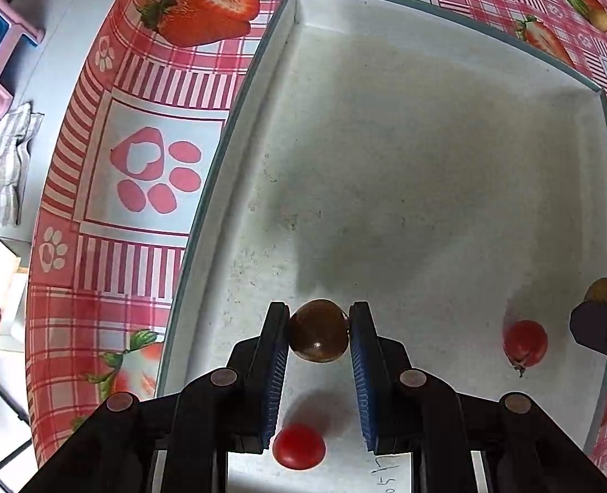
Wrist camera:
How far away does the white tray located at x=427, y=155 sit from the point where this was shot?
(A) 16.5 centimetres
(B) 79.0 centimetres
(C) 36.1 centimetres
A

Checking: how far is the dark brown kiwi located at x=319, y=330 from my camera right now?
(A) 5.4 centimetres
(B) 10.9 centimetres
B

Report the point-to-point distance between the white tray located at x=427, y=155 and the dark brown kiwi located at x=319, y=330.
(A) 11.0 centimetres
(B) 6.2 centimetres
A

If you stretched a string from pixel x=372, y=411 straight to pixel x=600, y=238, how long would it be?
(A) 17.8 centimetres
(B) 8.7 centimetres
A

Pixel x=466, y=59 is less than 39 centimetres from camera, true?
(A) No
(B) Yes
B

